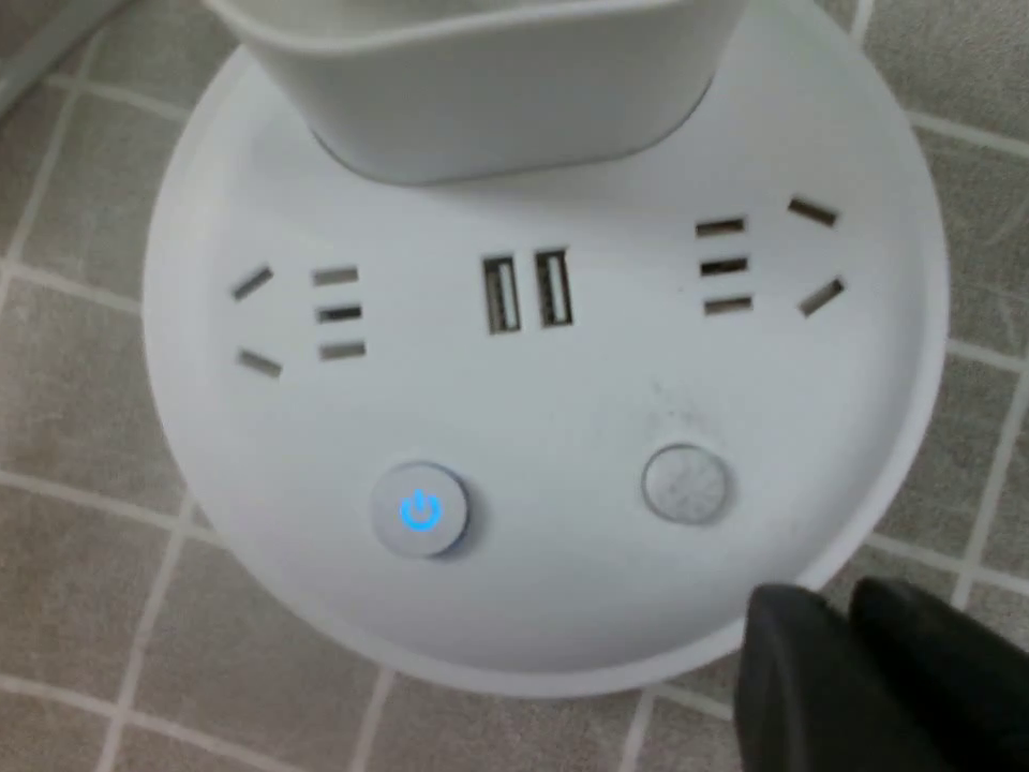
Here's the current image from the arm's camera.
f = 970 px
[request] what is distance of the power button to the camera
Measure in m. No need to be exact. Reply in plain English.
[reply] Approximately 0.16 m.
